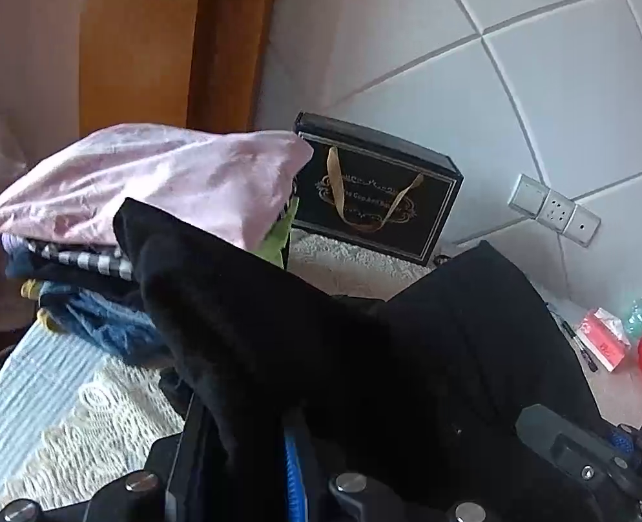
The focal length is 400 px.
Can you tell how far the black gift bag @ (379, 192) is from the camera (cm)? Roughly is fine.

roughly 58 cm

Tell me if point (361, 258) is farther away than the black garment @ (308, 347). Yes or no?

yes

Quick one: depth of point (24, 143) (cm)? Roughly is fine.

roughly 86 cm

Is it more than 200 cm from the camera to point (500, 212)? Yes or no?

no

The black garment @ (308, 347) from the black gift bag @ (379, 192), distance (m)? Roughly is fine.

roughly 0.48 m

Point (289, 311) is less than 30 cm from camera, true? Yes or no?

yes

